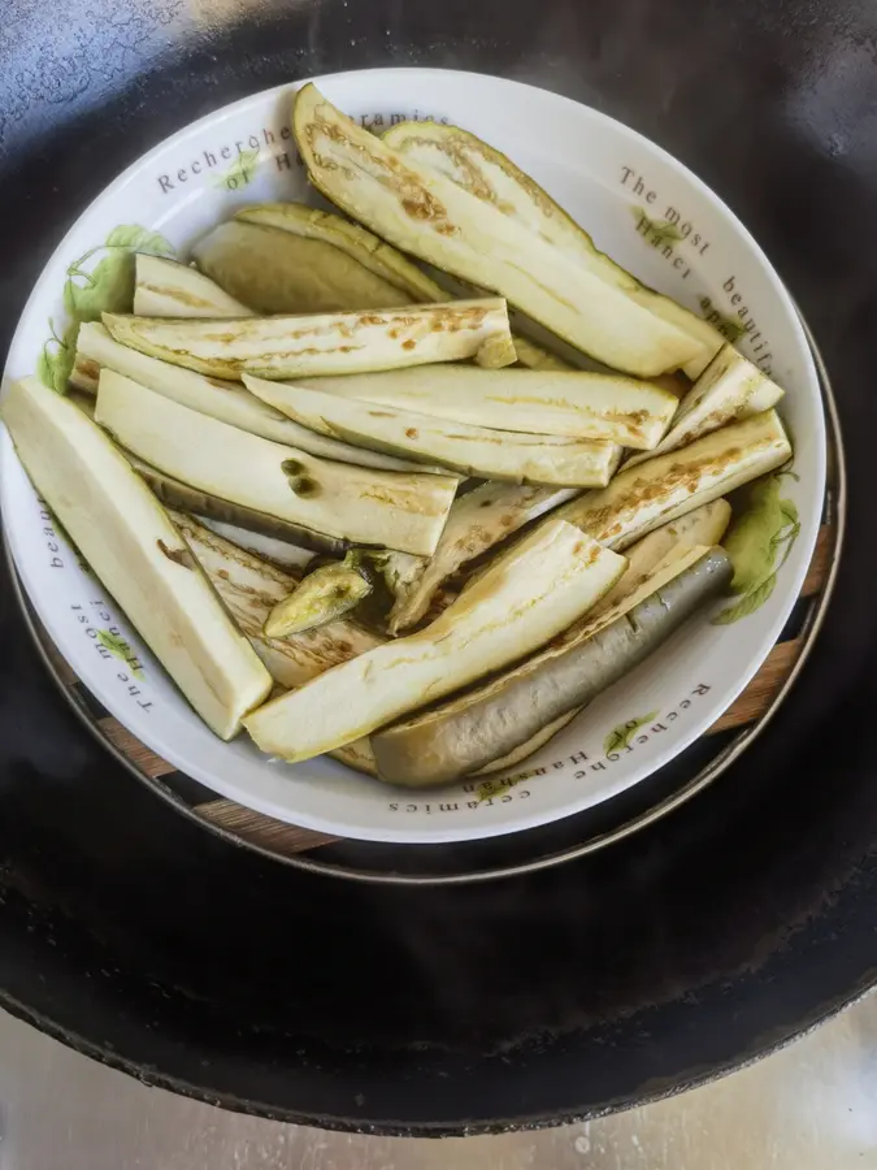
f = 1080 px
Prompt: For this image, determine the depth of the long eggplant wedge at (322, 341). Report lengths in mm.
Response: 277mm.

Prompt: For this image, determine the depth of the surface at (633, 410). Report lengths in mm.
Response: 284mm.

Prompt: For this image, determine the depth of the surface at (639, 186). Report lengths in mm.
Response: 293mm.

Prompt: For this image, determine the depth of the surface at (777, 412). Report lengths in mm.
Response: 286mm.

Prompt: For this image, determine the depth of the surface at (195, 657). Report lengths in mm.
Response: 267mm.

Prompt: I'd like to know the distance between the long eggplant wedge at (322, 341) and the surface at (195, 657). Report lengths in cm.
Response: 8.6cm.

